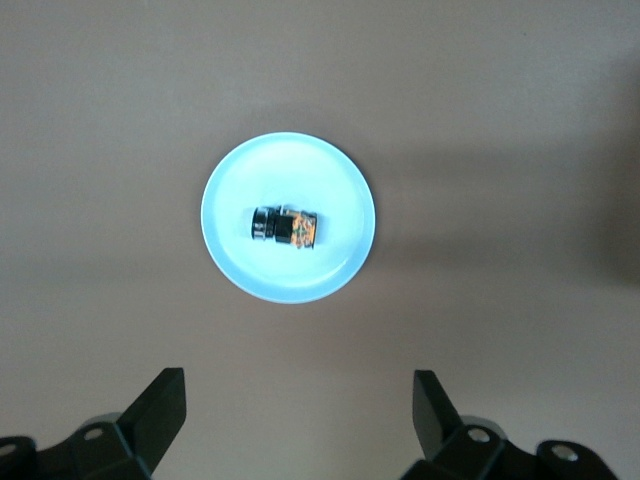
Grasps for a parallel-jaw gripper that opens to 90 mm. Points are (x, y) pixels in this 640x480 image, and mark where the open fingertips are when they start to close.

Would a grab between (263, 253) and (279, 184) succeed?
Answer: Yes

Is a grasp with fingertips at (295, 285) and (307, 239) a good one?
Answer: No

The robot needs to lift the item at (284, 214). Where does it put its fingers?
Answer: [[282, 247], [291, 198]]

